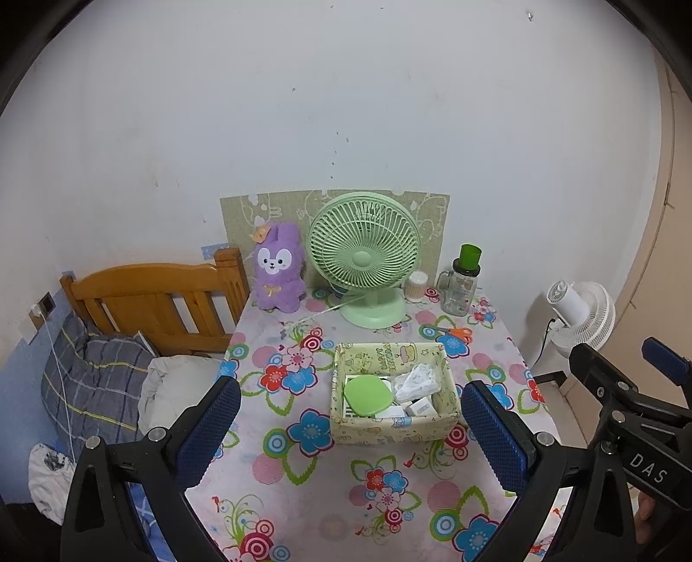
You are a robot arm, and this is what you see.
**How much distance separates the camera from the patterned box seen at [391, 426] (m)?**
0.345 m.

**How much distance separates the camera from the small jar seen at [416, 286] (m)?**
0.685 m.

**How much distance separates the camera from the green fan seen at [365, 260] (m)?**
0.474 m.

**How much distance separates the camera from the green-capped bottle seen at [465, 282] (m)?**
0.603 m.

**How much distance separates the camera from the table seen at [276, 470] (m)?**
0.361 m.

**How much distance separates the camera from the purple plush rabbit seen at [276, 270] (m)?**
0.624 m.

